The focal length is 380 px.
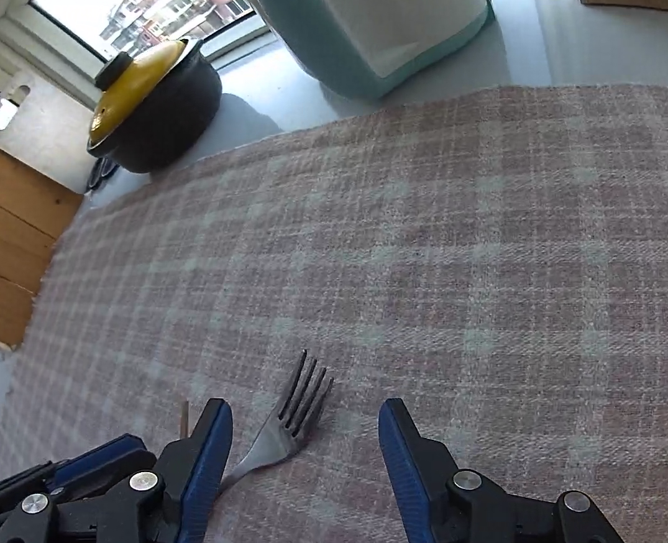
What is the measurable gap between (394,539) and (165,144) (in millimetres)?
373

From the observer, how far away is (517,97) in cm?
18.1

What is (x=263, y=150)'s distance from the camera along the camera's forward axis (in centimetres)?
27.6

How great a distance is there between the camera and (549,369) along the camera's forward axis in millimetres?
121

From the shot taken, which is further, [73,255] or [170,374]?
[73,255]

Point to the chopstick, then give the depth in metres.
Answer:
[183, 421], 0.194 metres

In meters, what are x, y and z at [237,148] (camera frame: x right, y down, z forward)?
(-0.078, -0.103, 0.298)

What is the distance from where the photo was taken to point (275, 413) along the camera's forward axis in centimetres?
16.7

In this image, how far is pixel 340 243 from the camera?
19.6 cm

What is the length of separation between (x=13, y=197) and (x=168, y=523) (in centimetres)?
58.9

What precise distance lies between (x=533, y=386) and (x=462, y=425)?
3.0 centimetres

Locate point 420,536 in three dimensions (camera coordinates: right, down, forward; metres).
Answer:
(0.020, 0.055, 0.065)

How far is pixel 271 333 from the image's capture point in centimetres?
19.2

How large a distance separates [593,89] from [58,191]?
658mm

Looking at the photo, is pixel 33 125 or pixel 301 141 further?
pixel 33 125

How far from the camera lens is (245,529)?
14.5 cm

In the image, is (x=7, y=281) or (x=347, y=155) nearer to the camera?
(x=347, y=155)

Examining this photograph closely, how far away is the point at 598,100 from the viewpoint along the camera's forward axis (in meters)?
0.156
